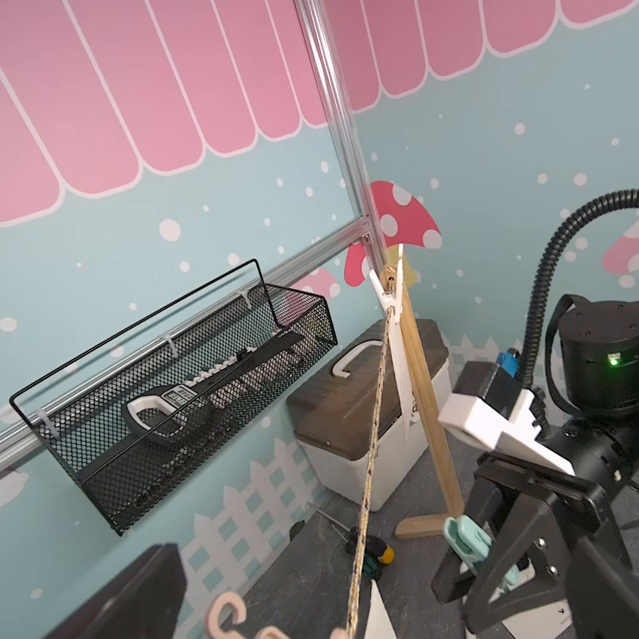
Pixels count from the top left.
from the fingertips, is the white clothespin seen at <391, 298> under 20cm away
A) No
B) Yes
A)
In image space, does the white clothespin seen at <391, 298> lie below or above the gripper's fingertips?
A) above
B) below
A)
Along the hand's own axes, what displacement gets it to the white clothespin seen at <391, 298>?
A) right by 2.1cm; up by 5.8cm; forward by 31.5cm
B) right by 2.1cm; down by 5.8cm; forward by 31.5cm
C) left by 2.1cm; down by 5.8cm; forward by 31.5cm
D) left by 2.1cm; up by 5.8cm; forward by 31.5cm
B)
